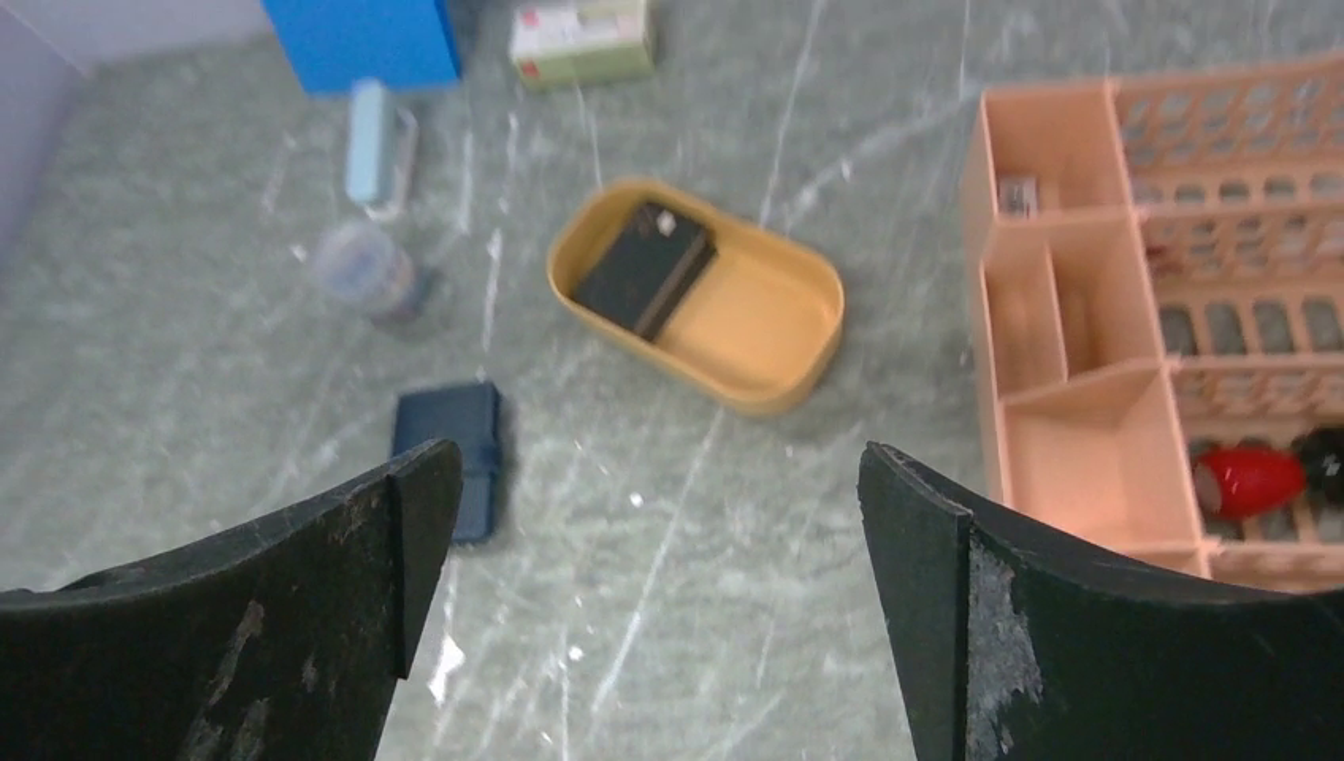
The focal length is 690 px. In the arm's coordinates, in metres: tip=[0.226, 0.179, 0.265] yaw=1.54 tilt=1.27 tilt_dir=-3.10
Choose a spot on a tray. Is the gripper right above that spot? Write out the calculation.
Tray: pixel (748, 340)
Going straight down, the gripper lands at: (778, 584)
Offset right in the picture ≈ -0.011 m
Offset up in the picture ≈ 0.151 m
Picture right, in the arm's axes = (cos(yaw), sin(yaw)) = (cos(1.54), sin(1.54)) = (0.031, 1.000)
Picture up, in the arm's axes = (-sin(yaw), cos(yaw)) = (-1.000, 0.031)
Move = offset right × picture right + offset up × picture up = -0.011 × (0.031, 1.000) + 0.151 × (-1.000, 0.031) = (-0.151, -0.006) m
Goal = tip + move = (0.226, 0.179) + (-0.151, -0.006) = (0.075, 0.173) m
Distance to move = √((-0.151)² + (-0.006)²) = 0.151 m
Lined up (within 0.02 m)? 0.151 ≥ 0.02, so no
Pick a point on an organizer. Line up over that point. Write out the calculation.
Organizer: pixel (1154, 183)
Going straight down, the gripper lands at: (778, 584)
Offset right in the picture ≈ 0.244 m
Offset up in the picture ≈ 0.232 m
Picture right, in the arm's axes = (cos(yaw), sin(yaw)) = (cos(1.54), sin(1.54)) = (0.031, 1.000)
Picture up, in the arm's axes = (-sin(yaw), cos(yaw)) = (-1.000, 0.031)
Move = offset right × picture right + offset up × picture up = 0.244 × (0.031, 1.000) + 0.232 × (-1.000, 0.031) = (-0.224, 0.251) m
Goal = tip + move = (0.226, 0.179) + (-0.224, 0.251) = (0.002, 0.430) m
Distance to move = √((-0.224)² + 0.251²) = 0.336 m
Lined up before the move (within 0.02 m)? 0.336 ≥ 0.02, so no
